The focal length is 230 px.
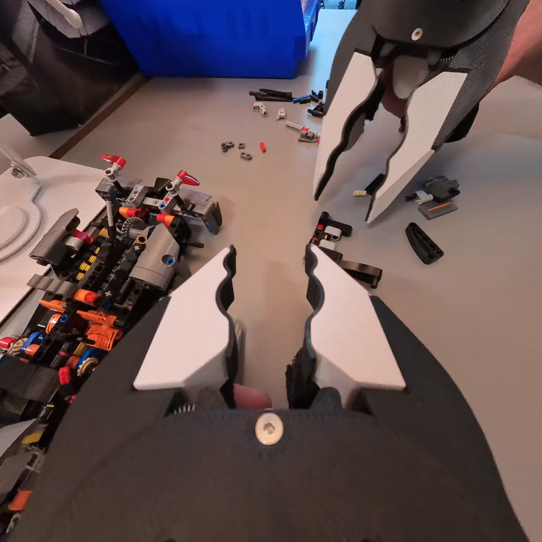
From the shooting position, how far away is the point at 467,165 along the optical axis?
0.809 feet

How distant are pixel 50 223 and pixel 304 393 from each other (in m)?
0.30

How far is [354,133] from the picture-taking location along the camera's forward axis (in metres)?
0.20

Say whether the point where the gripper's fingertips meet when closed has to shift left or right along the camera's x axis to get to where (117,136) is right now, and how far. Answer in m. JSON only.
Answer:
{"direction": "left", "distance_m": 0.213}

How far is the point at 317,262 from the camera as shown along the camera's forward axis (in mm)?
114

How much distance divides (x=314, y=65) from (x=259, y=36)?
0.11m

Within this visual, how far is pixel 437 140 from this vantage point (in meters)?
0.15

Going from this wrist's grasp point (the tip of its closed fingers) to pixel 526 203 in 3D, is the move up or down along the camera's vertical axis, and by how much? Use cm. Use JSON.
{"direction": "up", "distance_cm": 4.9}

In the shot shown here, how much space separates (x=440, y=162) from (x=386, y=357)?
0.28m

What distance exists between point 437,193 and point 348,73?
13.3 centimetres

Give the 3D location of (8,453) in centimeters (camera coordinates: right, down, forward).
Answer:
(-12.5, 8.7, 10.8)

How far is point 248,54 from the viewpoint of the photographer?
339 millimetres

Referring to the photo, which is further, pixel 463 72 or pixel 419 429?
pixel 463 72

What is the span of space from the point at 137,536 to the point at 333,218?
0.746 feet

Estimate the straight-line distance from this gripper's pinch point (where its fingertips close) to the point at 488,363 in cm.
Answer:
17.0

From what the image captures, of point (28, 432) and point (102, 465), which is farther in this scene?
point (28, 432)

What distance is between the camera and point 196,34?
328 millimetres

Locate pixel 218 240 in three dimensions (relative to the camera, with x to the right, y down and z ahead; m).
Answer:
(-0.051, -0.030, 0.222)

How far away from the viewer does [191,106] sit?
0.34 meters

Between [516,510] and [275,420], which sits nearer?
[275,420]

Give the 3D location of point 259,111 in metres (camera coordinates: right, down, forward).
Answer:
(-0.017, -0.225, 0.322)

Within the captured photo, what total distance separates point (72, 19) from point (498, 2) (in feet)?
0.94

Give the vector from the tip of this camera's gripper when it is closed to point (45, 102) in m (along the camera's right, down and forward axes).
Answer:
(-0.298, -0.207, 0.148)

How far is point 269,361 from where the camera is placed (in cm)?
16.8

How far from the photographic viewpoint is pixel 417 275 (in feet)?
0.63

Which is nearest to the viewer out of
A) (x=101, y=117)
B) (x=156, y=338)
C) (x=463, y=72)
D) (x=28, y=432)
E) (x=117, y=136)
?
(x=156, y=338)

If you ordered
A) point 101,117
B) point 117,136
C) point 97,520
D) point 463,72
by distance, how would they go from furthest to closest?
point 101,117 → point 117,136 → point 463,72 → point 97,520
